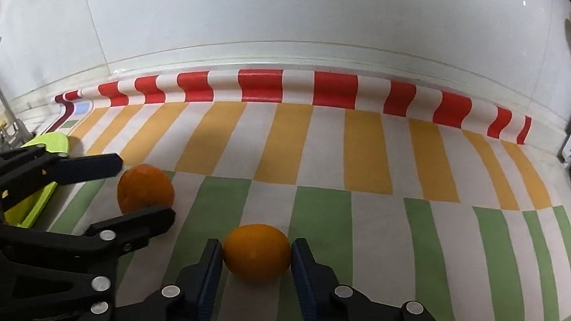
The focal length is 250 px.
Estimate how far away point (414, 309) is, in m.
0.061
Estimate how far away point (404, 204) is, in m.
0.150
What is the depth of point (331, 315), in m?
0.068
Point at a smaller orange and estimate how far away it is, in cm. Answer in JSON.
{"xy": [256, 253], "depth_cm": 11.1}
